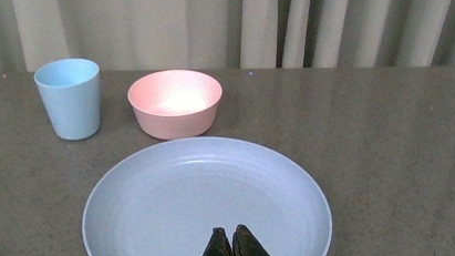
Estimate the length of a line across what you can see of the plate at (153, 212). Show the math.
Physical span ≈ 21.8 cm
Edges: (85, 245), (324, 195)
Span in the image = √((324 − 85)² + (245 − 195)²) = 244 px
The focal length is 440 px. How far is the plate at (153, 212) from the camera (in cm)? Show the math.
Distance from the camera = focal length × physical span ÷ span in the image = 440 × 21.8 ÷ 244 = 39.3 cm
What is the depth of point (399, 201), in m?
0.448
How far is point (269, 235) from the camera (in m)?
0.402
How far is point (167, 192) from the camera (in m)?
0.450
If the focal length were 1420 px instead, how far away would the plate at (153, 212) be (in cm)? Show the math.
Distance from the camera = focal length × physical span ÷ span in the image = 1420 × 21.8 ÷ 244 = 126.9 cm
